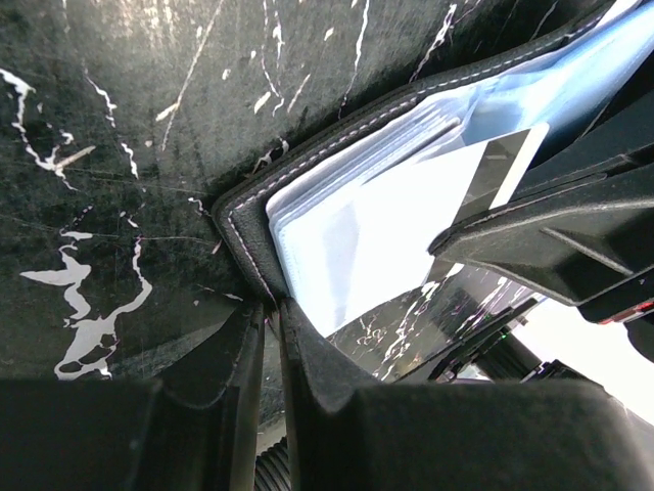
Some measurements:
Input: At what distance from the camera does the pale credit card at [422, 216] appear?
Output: Somewhere near 0.140 m.
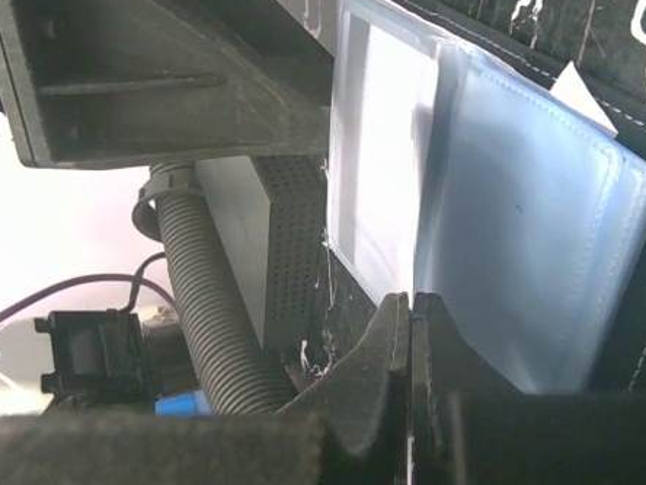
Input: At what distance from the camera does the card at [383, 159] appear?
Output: Somewhere near 0.190 m.
